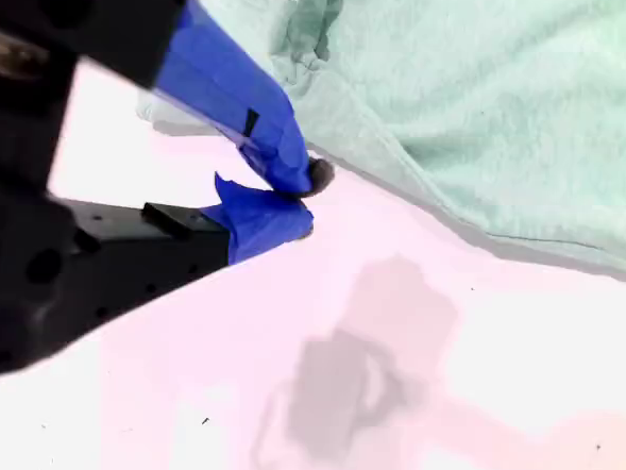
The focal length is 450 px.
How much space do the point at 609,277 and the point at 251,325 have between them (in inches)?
5.48

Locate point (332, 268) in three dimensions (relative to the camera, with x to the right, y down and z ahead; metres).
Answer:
(0.008, 0.015, 0.185)

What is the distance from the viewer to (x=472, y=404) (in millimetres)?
141

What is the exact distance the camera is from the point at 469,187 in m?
0.153

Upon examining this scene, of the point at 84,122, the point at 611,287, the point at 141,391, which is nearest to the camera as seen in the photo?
the point at 611,287

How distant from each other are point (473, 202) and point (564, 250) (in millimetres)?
33

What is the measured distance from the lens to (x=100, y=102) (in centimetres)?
34.0

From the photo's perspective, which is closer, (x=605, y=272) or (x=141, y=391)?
(x=605, y=272)

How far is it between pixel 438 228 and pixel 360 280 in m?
0.037

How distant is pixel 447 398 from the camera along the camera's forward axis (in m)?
0.146

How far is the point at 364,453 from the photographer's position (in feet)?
0.524

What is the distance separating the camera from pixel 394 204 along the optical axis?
0.175m

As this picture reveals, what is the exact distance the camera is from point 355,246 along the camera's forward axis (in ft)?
0.593

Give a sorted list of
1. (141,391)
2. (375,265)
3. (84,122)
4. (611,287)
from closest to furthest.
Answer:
(611,287) → (375,265) → (141,391) → (84,122)

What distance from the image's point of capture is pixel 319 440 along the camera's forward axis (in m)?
0.172

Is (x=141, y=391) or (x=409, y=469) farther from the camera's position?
(x=141, y=391)

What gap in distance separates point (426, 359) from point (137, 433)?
16.1cm

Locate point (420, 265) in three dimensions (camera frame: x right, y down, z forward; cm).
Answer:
(3.9, 1.2, 16.2)

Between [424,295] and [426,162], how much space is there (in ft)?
0.173

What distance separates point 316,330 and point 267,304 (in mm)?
29

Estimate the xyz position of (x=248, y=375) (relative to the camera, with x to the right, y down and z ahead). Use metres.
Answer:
(-0.027, 0.066, 0.199)

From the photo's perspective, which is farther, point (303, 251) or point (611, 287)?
point (303, 251)

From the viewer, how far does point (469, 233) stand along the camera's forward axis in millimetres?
154
